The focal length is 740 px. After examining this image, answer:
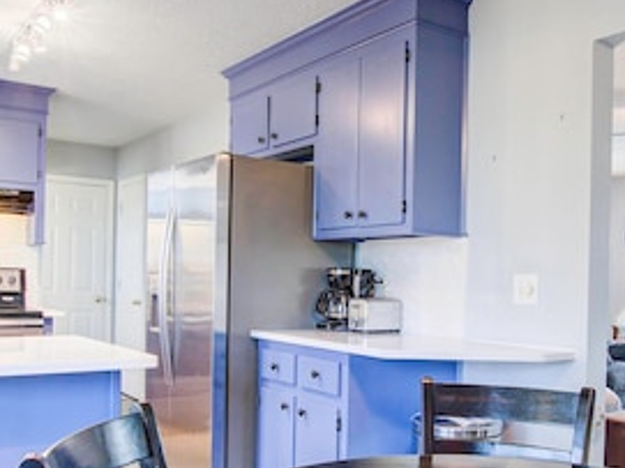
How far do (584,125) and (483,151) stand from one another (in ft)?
1.81

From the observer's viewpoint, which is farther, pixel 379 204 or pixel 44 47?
pixel 44 47

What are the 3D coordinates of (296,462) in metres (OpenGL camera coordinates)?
(-0.07, -1.07, -3.38)

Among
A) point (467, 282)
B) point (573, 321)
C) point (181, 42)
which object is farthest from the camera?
point (181, 42)

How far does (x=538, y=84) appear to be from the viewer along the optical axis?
3.09 metres

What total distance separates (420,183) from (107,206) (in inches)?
186

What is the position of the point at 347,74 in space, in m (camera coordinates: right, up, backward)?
(0.19, 0.79, -3.78)

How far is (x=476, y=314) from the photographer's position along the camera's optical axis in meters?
3.31

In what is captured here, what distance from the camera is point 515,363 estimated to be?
2868mm

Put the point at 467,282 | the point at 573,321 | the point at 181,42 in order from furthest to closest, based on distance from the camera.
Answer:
the point at 181,42
the point at 467,282
the point at 573,321

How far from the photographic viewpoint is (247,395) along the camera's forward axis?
3.72m

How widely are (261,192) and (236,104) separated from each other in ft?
3.90

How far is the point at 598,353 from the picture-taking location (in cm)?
283

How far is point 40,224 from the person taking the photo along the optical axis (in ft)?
18.5

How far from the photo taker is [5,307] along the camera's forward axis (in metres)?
5.50

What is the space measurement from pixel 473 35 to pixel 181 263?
1901mm

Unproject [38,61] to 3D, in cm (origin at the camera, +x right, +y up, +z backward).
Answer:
(-168, 105, -483)

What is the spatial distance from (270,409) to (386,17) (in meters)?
1.95

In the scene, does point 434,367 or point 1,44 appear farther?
point 1,44

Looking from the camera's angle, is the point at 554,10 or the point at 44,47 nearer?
the point at 554,10

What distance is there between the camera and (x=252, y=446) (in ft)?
12.2

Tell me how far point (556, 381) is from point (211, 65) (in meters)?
2.97

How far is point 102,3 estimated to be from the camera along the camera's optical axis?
379 cm
